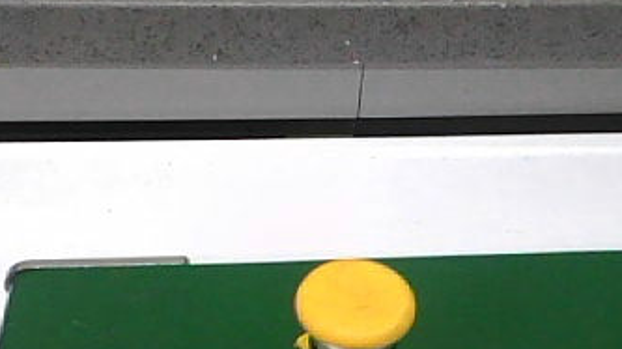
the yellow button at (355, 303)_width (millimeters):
38
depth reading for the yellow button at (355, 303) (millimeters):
293
